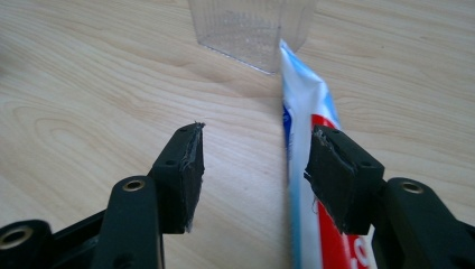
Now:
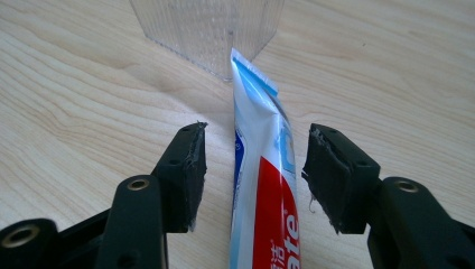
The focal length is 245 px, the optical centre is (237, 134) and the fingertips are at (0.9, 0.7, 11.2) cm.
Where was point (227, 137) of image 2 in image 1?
[275, 114]
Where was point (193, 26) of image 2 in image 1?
[240, 35]
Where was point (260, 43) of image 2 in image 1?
[295, 46]
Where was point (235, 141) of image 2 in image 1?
[283, 114]
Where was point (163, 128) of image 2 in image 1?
[219, 108]
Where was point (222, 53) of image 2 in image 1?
[264, 54]
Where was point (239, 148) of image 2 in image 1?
[287, 120]
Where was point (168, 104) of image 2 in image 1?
[222, 91]
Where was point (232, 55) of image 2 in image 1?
[281, 44]
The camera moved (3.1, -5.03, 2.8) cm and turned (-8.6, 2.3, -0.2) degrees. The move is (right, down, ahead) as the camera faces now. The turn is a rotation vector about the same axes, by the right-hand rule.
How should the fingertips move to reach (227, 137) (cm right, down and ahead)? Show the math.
Match in image 1: (275, 114)
Lens distortion: small
Corrected for the turn = (275, 114) rotated by (8.6, -2.3, 0.2) degrees = (266, 77)
Parallax in y = 77 - 137 = -60 px
Pixels from centre = 77 - 134 = -57 px
Depth = (focal length × move down - pixels from centre × move ahead) / parallax = (245 × (-5.03) - (-57) × 2.8) / (-60) = (-1232.35 - (-159.6)) / (-60) = -1072.75 / (-60) = 17.9 cm
Right of the camera = (x - centre x) × depth / focal length = (227 - 237) × 17.9 / 245 = -0.7 cm
Down from the camera = (y - centre y) × depth / focal length = (137 - 134) × 17.9 / 245 = 0.2 cm
From the fingertips = (right, down, depth) - fingertips = (-0.7, 0.2, 17.9) - (0.9, 0.7, 11.2) = (-1.6, -0.5, 6.7) cm
Between the fingers? no
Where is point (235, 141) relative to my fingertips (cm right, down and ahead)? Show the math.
Match in image 1: (283, 114)
Lens distortion: small
Corrected for the turn = (283, 114) rotated by (8.6, -2.3, 0.2) degrees = (274, 77)
Parallax in y = 77 - 141 = -64 px
Pixels from centre = 77 - 134 = -57 px
Depth = (focal length × move down - pixels from centre × move ahead) / parallax = (245 × (-5.03) - (-57) × 2.8) / (-64) = (-1232.35 - (-159.6)) / (-64) = -1072.75 / (-64) = 16.8 cm
Right of the camera = (x - centre x) × depth / focal length = (235 - 237) × 16.8 / 245 = -0.1 cm
Down from the camera = (y - centre y) × depth / focal length = (141 - 134) × 16.8 / 245 = 0.5 cm
From the fingertips = (right, down, depth) - fingertips = (-0.1, 0.5, 16.8) - (0.9, 0.7, 11.2) = (-1.0, -0.2, 5.6) cm
Between the fingers? no
